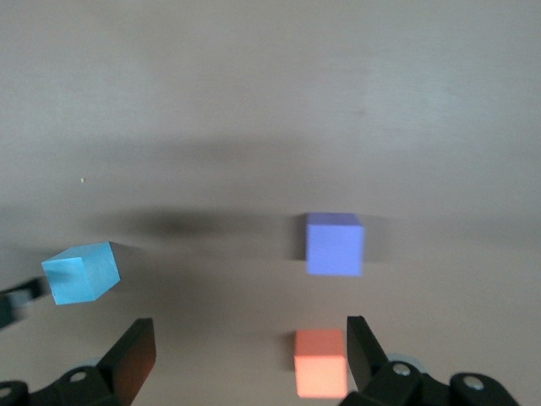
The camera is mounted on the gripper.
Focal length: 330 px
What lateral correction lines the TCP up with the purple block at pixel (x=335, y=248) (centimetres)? Right by 8.2 centimetres
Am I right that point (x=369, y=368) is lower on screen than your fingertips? Yes
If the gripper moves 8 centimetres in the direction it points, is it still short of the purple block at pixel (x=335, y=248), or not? Yes
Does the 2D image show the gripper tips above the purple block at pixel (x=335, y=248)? No
